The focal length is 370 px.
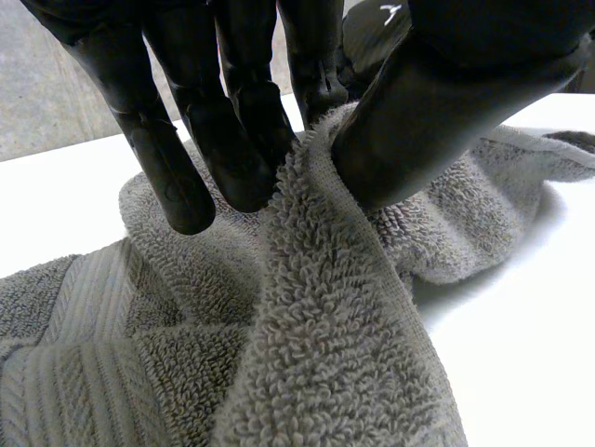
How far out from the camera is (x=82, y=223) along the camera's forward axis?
0.39 metres

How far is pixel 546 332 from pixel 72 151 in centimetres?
67.5

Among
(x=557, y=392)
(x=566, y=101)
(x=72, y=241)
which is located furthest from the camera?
(x=566, y=101)

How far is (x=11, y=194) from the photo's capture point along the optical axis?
460mm

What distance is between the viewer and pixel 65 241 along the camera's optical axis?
14.08 inches

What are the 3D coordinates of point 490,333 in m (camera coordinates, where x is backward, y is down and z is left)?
(-0.207, 0.061, -0.109)

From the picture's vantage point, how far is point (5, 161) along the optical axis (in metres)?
0.57

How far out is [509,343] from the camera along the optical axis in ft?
0.66

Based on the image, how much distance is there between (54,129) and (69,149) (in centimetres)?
3.8

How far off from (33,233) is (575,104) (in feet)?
2.73

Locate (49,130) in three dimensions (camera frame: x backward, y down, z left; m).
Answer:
(-0.599, -0.159, 0.412)

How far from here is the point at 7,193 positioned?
0.46 metres

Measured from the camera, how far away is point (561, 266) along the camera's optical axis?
0.25 m

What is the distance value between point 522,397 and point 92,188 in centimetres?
49.1

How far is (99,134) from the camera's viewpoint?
65.4 cm

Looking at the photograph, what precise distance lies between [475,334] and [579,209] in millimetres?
185

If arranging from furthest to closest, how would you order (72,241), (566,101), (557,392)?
(566,101) → (72,241) → (557,392)

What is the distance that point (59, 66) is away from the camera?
586 millimetres

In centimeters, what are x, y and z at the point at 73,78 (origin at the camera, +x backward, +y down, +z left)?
(-60.4, -24.7, 37.5)

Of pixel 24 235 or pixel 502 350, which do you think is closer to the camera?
pixel 502 350

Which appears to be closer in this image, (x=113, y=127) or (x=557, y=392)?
(x=557, y=392)
